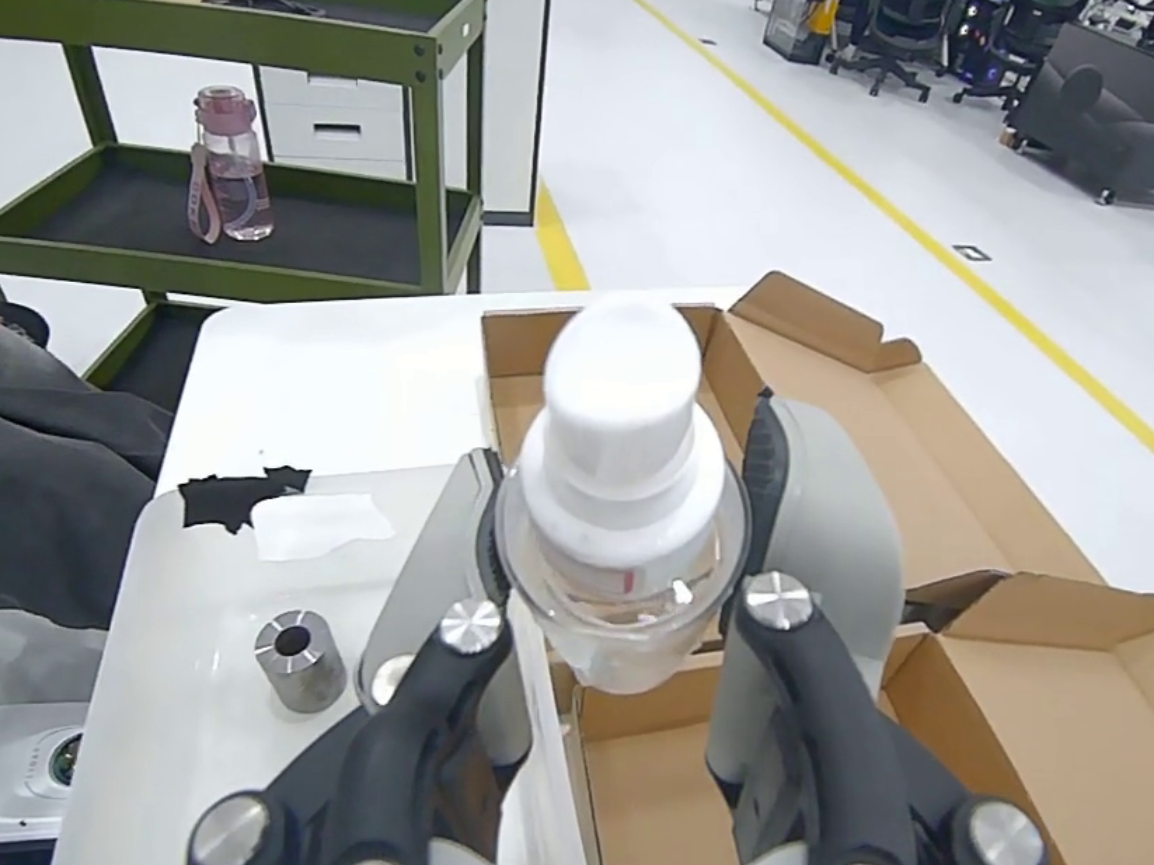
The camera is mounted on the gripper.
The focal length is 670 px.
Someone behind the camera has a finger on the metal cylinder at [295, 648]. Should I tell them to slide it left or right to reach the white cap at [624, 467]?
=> right
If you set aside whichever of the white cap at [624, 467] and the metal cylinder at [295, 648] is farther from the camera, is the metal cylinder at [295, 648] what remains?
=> no
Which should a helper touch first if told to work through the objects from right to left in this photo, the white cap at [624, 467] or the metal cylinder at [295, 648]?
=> the white cap
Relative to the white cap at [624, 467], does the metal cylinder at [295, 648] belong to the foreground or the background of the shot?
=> the background
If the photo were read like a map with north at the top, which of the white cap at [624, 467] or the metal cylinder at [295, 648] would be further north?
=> the white cap
